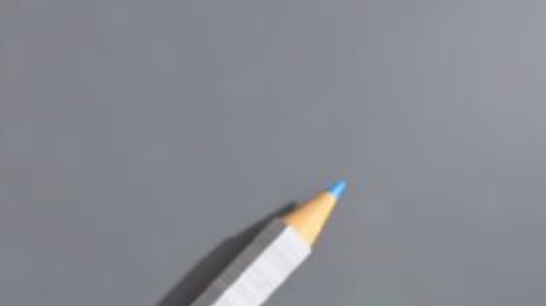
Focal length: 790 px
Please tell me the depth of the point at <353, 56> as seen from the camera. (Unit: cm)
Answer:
17.0 cm
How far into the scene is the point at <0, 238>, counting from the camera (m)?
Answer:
0.151 m
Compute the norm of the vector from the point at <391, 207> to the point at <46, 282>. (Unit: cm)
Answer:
7.2 cm
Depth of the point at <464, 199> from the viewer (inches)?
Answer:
6.7 in
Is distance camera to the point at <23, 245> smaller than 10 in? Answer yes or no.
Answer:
yes
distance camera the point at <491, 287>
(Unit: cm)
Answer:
17.0 cm
